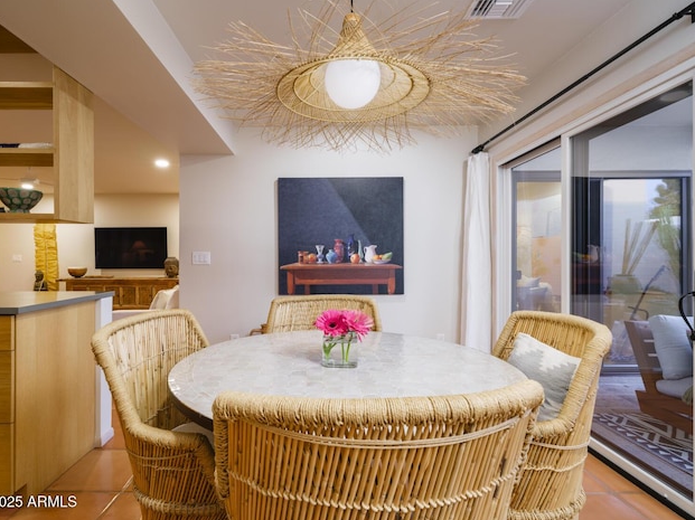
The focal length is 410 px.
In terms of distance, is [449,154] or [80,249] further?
[80,249]

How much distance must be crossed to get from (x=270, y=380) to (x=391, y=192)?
9.01 ft

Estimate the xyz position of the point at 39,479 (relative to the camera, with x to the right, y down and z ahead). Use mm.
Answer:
(-1417, 1010, 1883)

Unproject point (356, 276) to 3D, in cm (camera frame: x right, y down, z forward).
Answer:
(8, 15, 372)

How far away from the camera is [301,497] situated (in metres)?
0.58

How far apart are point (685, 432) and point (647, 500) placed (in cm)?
35

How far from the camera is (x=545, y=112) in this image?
8.88ft

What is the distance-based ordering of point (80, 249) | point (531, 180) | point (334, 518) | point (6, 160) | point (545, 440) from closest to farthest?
1. point (334, 518)
2. point (545, 440)
3. point (6, 160)
4. point (531, 180)
5. point (80, 249)

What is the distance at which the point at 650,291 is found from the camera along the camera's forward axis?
200 cm

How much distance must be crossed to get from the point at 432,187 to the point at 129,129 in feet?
9.47

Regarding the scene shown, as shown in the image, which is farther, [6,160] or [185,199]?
[185,199]

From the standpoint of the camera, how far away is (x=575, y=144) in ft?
8.26

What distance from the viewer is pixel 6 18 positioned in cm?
164

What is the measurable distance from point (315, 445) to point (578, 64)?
271 cm

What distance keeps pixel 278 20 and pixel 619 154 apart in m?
1.96

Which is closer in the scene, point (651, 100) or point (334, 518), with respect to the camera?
point (334, 518)

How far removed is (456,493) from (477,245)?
316 cm

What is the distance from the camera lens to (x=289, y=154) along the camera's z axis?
3.71 metres

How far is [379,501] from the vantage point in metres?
0.57

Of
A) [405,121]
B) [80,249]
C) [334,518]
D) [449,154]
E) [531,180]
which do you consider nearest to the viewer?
[334,518]

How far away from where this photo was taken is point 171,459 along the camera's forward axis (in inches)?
42.0

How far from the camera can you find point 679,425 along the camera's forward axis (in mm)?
1877

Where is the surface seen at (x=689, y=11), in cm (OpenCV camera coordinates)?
(135, -98, 161)
